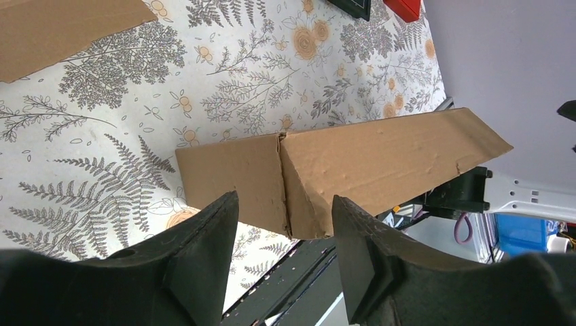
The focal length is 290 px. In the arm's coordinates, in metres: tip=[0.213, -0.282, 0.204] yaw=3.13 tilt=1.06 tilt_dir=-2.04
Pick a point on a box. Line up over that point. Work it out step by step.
Box: at (378, 161)
Spot straight below the gripper: (170, 187)
Offset right in the image ≈ 0.074 m
Offset up in the image ≈ 0.023 m
Image right, in the arm's axes = (cos(yaw), sin(yaw)) = (cos(3.13), sin(3.13)) = (-1.000, 0.012)
Image up, in the arm's axes = (-sin(yaw), cos(yaw)) = (-0.012, -1.000)
Move = offset right * image right + offset up * image up = 0.074 * (-1.000, 0.012) + 0.023 * (-0.012, -1.000) = (-0.074, -0.022) m
Target = tip + move = (0.213, -0.282) + (-0.074, -0.022) = (0.139, -0.304) m
Length of the move = sqrt((-0.074)^2 + (-0.022)^2) = 0.077 m
Already lined up (within 0.02 m)? 0.077 >= 0.02, so no
